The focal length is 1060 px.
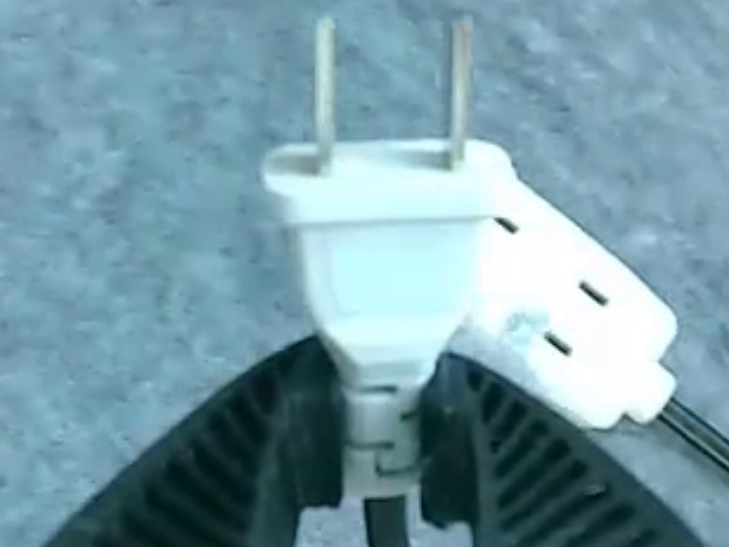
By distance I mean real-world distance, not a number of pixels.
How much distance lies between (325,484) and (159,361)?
0.100 metres

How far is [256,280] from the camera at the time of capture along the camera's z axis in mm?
215

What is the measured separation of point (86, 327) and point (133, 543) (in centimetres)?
12.2

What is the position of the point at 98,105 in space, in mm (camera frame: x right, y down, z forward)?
(-53, -34, 219)

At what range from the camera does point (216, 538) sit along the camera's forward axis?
0.098 meters

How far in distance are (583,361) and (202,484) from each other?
4.24 inches

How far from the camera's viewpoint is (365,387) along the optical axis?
4.79 inches

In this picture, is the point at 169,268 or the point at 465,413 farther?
the point at 169,268

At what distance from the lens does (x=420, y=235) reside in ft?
0.367

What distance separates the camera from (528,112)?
0.728 ft

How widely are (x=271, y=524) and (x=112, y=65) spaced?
14.0 cm

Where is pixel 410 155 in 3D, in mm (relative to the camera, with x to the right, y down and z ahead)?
(5, -13, 113)

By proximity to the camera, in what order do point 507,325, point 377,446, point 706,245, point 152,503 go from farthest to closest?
point 706,245 → point 507,325 → point 377,446 → point 152,503

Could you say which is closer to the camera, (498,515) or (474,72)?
(498,515)

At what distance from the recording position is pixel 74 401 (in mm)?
211

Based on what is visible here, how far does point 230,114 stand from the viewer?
0.220m

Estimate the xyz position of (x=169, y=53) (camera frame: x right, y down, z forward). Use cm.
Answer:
(-4.0, -4.5, 22.1)

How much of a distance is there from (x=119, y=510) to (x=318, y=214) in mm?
33

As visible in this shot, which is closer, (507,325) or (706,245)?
(507,325)

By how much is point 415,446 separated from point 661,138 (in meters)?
0.124

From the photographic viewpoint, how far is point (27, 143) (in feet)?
0.714

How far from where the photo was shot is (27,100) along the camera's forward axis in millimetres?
219

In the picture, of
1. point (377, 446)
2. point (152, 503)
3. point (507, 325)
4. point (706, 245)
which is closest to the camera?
point (152, 503)
